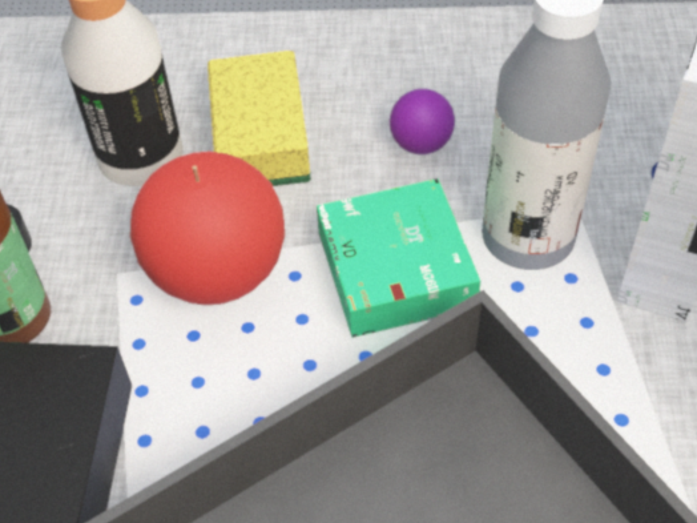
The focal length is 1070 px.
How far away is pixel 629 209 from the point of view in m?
0.634

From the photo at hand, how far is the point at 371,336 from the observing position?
58.3cm

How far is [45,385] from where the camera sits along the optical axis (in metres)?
0.523

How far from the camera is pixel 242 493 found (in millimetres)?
525

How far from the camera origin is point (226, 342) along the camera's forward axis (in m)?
0.583

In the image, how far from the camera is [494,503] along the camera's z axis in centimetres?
51.8

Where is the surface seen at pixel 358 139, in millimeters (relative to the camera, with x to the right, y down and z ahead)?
(6, -77, 676)

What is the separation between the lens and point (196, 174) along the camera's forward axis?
0.546 m

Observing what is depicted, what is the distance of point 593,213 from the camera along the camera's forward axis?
633 mm

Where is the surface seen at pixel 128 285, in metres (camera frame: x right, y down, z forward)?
(-0.126, 0.014, 0.609)
